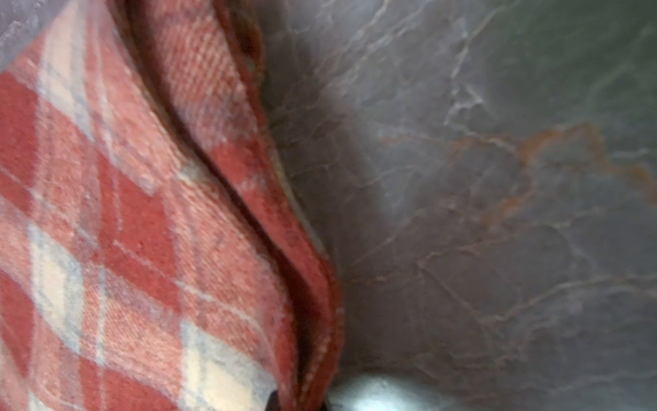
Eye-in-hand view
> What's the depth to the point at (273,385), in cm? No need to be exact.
Close to 10 cm.
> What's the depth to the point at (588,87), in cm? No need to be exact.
Close to 8 cm.
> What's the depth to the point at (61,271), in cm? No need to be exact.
Close to 13 cm.
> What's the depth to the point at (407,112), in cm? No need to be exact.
Close to 10 cm.
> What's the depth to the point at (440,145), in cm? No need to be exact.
Close to 10 cm.
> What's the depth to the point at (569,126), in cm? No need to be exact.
Close to 9 cm.
